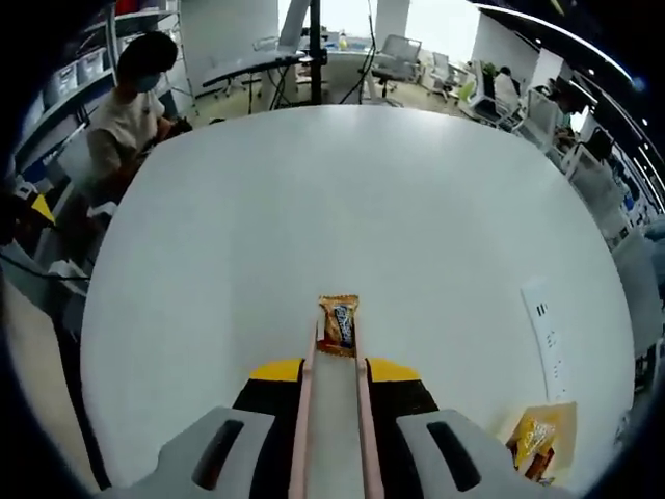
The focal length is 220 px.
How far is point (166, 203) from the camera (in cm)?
23.4
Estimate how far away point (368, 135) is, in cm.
32.1
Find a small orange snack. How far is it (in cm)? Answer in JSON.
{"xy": [338, 342], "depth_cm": 12.5}
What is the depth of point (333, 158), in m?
0.279
